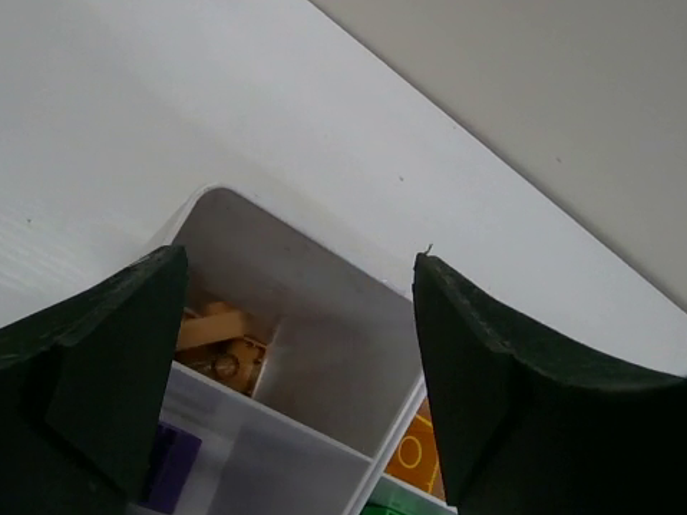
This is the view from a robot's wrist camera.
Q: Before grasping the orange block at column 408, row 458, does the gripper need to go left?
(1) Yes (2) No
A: 2
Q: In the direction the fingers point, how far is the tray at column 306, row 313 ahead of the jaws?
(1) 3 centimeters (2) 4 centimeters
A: 1
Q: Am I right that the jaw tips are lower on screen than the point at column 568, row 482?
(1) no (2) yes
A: 1
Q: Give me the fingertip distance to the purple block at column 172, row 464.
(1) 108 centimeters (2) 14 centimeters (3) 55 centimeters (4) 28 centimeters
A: 2
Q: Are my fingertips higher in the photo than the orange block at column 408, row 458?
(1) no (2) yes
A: 2
